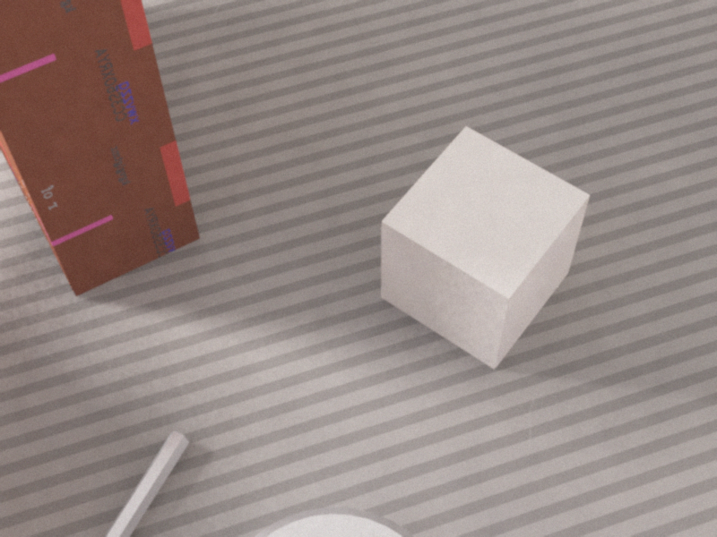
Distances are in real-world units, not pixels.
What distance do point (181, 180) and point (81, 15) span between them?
10.5cm

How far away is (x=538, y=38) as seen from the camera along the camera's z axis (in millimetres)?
555

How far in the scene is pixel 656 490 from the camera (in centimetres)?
43.2

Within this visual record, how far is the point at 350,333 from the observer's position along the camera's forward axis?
469 millimetres

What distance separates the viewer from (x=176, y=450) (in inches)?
17.15

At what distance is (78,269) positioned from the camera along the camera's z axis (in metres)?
0.466

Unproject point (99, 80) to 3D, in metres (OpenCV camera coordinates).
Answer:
(-0.090, -0.065, 0.390)

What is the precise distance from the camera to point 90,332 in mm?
471

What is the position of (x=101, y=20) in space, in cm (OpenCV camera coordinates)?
(-8.5, -8.2, 36.9)

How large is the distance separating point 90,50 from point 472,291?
6.44 inches

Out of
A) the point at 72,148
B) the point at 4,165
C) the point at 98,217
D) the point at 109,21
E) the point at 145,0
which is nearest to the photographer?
the point at 109,21

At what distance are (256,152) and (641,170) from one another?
0.582 ft

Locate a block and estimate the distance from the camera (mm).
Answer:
[479, 244], 423 mm

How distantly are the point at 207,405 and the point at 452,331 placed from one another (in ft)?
0.342

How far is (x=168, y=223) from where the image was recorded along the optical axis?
1.554ft

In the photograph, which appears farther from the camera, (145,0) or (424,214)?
(145,0)

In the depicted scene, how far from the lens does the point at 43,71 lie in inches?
14.68

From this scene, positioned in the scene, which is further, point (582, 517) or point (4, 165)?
point (4, 165)
